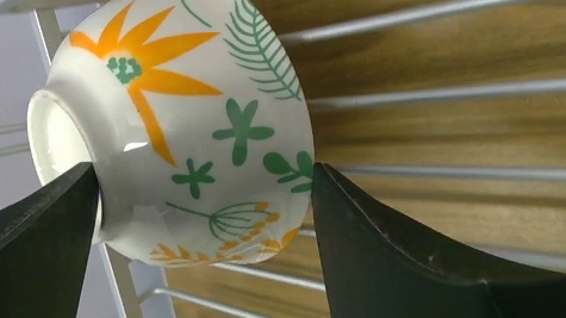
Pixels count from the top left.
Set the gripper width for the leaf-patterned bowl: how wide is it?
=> I'd estimate 9.4 cm.
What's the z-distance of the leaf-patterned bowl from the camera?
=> About 12.6 cm from the camera.
